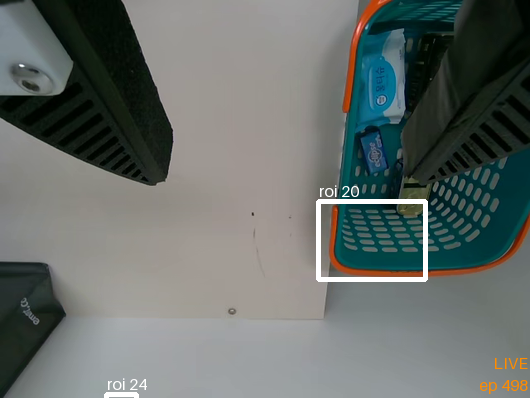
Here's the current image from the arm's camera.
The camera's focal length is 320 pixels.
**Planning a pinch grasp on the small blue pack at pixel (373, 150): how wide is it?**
3.6 centimeters

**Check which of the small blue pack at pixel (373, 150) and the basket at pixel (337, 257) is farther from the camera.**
the small blue pack

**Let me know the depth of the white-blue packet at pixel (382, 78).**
48.5 centimeters

